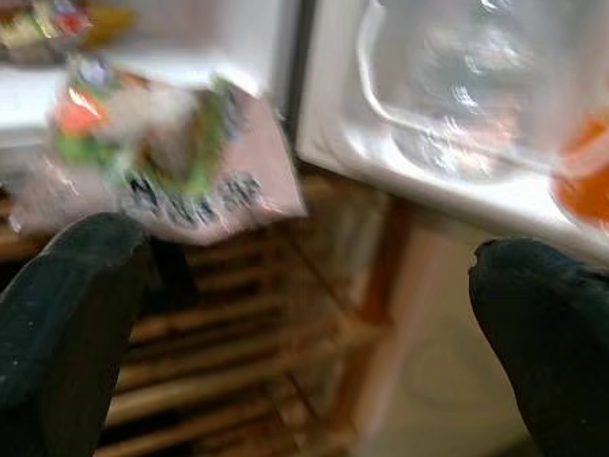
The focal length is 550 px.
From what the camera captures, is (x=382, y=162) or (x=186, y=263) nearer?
(x=382, y=162)

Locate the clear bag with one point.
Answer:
(142,146)

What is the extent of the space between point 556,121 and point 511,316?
217 mm

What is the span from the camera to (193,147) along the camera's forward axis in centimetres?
34.6

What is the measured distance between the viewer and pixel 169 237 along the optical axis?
0.32 meters

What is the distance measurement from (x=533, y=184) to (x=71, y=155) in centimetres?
25.5

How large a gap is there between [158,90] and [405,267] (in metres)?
0.28

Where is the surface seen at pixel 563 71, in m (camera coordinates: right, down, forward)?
(0.122, -0.074, 0.261)

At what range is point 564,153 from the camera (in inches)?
10.80

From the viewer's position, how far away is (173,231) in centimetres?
31.7

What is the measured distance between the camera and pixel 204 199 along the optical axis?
1.095 ft

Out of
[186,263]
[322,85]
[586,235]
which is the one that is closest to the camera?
[586,235]

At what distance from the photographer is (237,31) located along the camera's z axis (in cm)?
44.1

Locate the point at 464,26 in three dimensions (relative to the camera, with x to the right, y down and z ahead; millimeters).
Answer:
(76, -97, 262)

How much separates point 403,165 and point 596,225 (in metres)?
0.10

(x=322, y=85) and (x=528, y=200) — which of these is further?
(x=322, y=85)

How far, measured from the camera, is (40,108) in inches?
13.95

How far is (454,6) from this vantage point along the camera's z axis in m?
0.26
